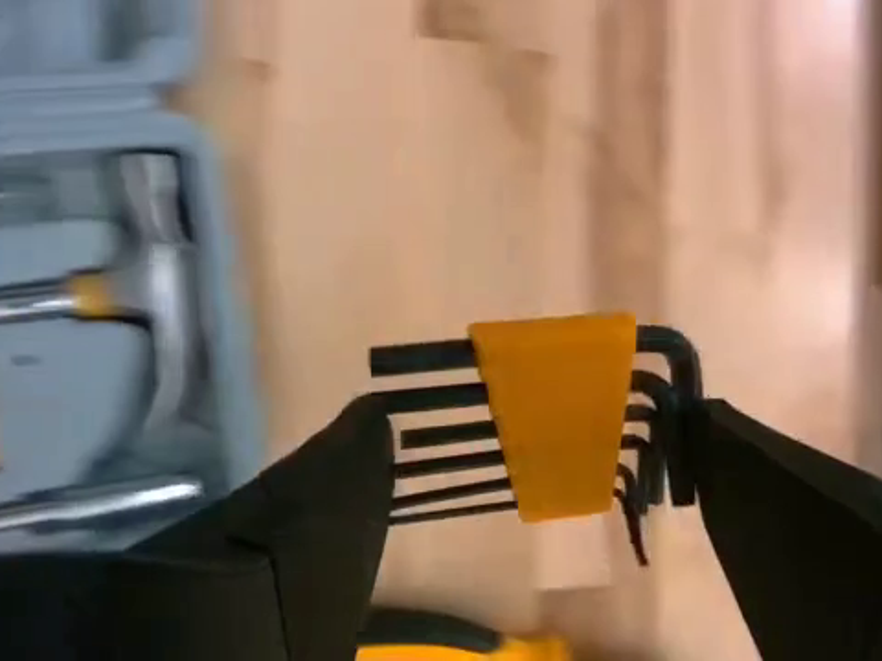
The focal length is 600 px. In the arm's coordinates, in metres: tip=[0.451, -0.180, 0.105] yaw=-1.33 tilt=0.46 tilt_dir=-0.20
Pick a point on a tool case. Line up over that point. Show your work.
Tool case: pixel (48, 74)
Going straight down, the gripper lands at: (559, 434)
Gap right in the image ≈ -0.118 m
Gap up in the image ≈ 0.088 m
Image right, in the arm's axes = (cos(yaw), sin(yaw)) = (cos(-1.33), sin(-1.33)) = (0.238, -0.971)
Image up, in the arm's axes = (-sin(yaw), cos(yaw)) = (0.971, 0.238)
Move = gap right × image right + gap up × image up = -0.118 × (0.238, -0.971) + 0.088 × (0.971, 0.238) = (0.057, 0.136) m
New position = tip + move = (0.451, -0.180) + (0.057, 0.136) = (0.508, -0.044) m
Distance to move = √(0.057² + 0.136²) = 0.147 m
Lined up before moving (within 0.02 m)? 0.147 ≥ 0.02, so no
